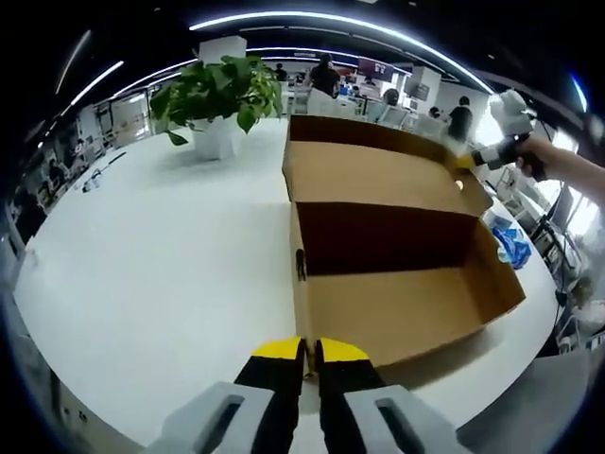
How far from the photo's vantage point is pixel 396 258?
252 millimetres

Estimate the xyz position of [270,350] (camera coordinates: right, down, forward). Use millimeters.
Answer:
(-20, 51, 88)

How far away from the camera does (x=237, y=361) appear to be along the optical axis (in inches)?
6.54

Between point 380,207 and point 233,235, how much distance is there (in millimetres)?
209

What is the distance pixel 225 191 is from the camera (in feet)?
1.179

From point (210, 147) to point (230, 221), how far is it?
0.972 ft

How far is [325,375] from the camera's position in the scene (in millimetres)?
72

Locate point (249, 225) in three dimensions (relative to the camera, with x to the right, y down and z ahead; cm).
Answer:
(-9.8, -3.3, 29.9)

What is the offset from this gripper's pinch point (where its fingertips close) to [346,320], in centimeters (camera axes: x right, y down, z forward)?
(3.9, 2.8, 7.6)

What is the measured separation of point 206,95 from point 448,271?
563mm

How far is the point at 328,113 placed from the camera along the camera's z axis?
89.81 inches

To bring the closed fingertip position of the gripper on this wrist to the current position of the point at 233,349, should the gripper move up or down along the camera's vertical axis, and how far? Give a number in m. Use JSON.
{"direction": "down", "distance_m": 0.055}

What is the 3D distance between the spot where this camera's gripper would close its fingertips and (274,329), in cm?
8.9

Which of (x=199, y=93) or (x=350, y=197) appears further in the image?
(x=199, y=93)

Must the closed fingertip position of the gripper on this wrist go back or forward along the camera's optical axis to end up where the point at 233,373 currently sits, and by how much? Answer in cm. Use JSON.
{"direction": "forward", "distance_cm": 3.2}

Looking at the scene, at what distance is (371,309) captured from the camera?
0.210 metres

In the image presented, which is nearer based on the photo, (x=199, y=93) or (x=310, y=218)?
(x=310, y=218)

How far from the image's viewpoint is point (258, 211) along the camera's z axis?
324mm

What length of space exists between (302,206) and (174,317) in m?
0.196

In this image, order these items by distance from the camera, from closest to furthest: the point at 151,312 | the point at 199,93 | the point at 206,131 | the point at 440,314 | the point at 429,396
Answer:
the point at 429,396
the point at 151,312
the point at 440,314
the point at 199,93
the point at 206,131

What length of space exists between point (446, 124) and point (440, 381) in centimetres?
373.1

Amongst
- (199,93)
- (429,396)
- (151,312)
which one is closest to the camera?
(429,396)

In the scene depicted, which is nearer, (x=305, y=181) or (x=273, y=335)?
(x=273, y=335)

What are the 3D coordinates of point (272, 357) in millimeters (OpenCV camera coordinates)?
(-18, 52, 82)

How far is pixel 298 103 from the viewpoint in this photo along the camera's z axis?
2.369 m

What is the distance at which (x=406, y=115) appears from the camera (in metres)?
2.042

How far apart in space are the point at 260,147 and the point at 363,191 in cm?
45.2
